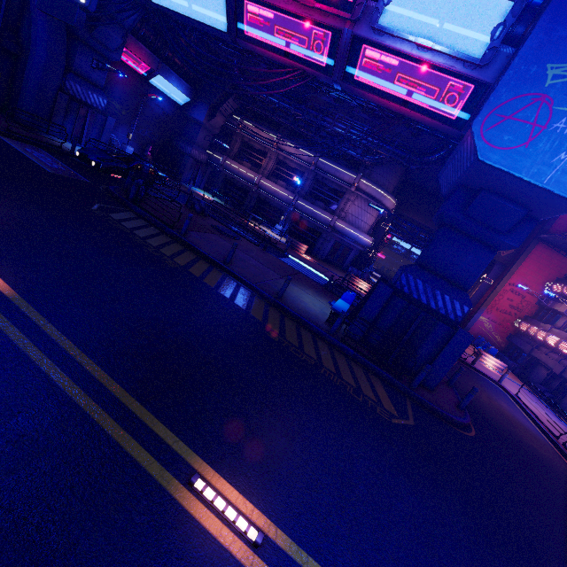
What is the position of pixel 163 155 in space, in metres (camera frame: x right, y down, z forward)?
(-13.06, -13.93, 30.84)

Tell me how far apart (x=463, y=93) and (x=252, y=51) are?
9.02 meters

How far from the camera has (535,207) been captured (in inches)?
369

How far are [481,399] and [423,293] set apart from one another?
7717mm

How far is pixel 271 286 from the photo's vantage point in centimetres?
1320

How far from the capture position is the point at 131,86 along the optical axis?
2488cm

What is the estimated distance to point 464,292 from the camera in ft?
37.3

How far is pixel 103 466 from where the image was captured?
357 centimetres

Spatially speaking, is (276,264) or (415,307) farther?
(276,264)

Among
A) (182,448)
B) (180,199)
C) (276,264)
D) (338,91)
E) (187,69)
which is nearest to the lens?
(182,448)

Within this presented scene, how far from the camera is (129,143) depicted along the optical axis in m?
27.6

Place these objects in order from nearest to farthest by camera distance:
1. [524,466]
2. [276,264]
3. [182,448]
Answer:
1. [182,448]
2. [524,466]
3. [276,264]

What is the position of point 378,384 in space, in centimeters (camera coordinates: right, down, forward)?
(334, 353, 995)

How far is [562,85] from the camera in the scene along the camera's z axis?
746 cm

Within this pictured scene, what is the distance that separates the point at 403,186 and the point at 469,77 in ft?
94.6

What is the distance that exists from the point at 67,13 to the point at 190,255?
35.1ft

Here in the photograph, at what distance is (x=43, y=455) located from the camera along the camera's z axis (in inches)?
132

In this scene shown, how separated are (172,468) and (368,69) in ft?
40.5

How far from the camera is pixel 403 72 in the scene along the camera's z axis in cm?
926

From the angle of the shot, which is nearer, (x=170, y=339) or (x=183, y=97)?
(x=170, y=339)

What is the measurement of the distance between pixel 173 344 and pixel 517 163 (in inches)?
405

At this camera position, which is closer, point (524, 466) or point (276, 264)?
point (524, 466)

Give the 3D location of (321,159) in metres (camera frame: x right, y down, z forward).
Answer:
(3.88, -12.74, 29.22)
